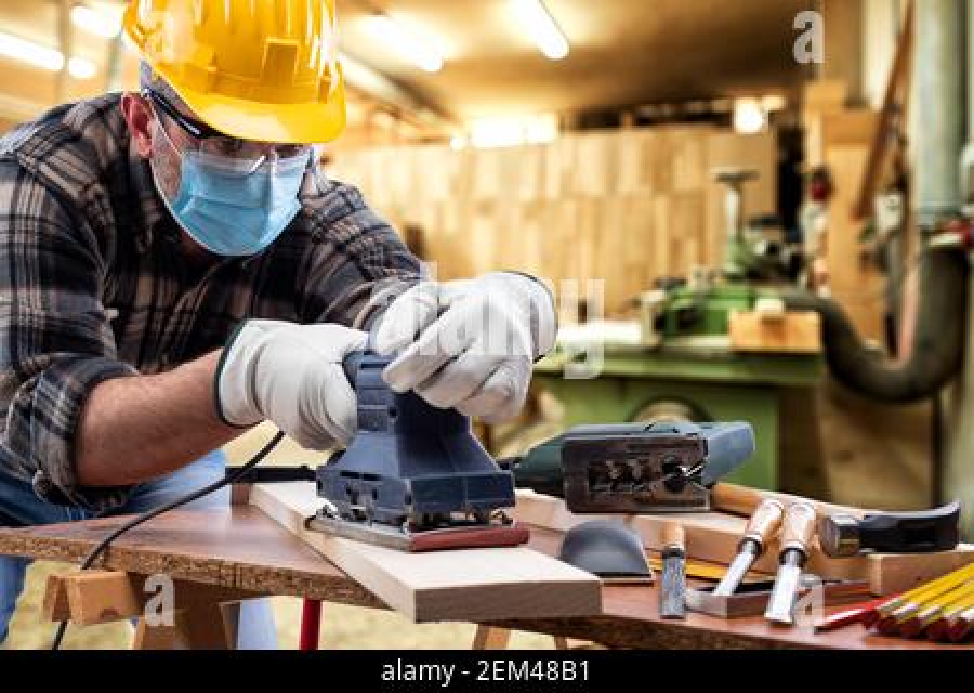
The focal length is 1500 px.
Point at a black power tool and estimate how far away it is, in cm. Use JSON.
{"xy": [635, 466], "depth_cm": 156.1}
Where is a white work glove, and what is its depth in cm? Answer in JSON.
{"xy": [468, 343], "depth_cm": 143.7}
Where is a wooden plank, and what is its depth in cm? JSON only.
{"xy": [442, 570], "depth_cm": 130.4}
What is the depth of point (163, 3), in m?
1.90
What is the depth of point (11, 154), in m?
1.82
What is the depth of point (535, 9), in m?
2.31
